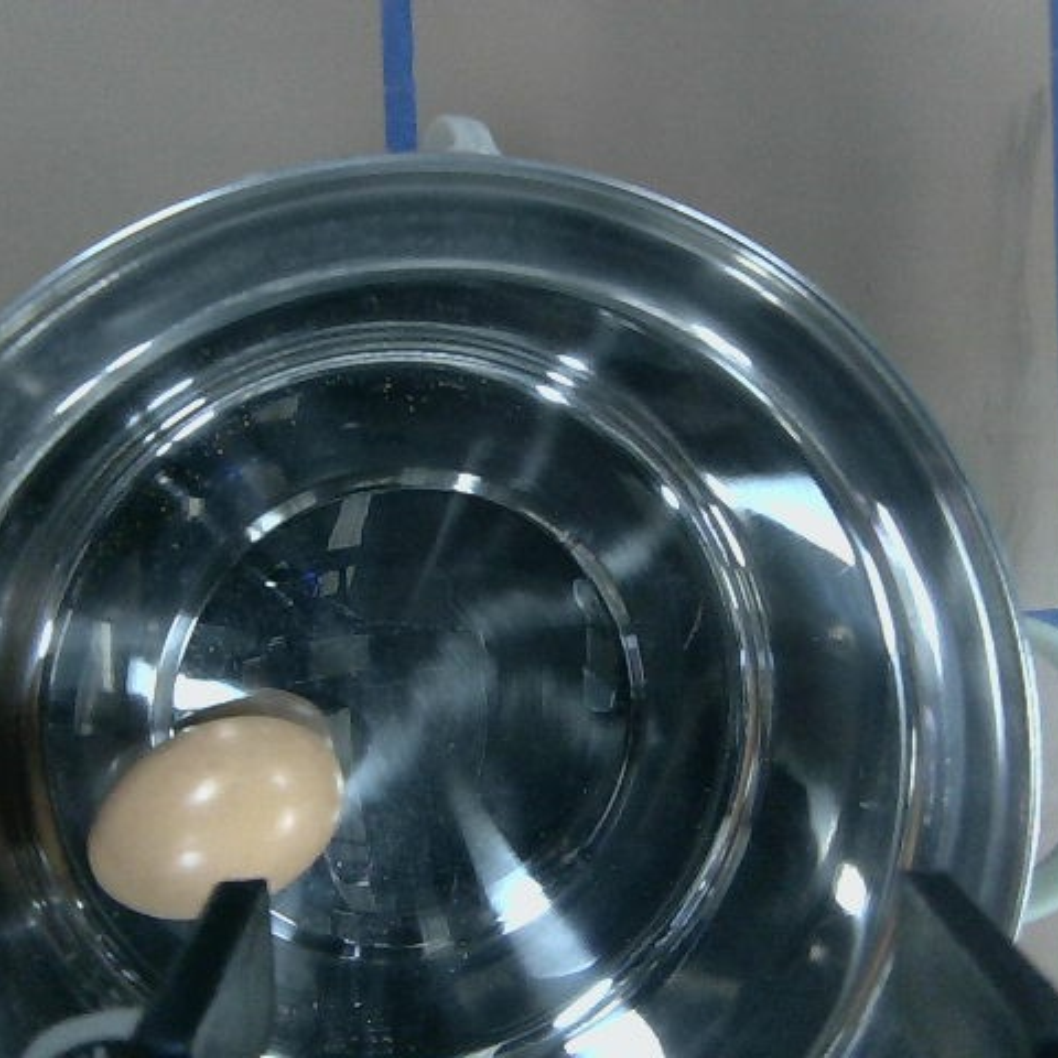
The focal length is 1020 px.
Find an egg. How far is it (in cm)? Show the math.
Position in the image: (236, 799)
Opposite edges: (88, 854), (340, 772)
Size in pixels = sqrt((340 - 88)^2 + (854 - 772)^2) = 265 px
True size: about 6.5 cm
Depth = focal length * true size / size in pixels = 1020 * 6.5 / 265 = 25.0 cm
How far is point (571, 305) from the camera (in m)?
0.219
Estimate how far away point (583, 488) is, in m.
0.283
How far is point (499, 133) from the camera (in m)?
0.323
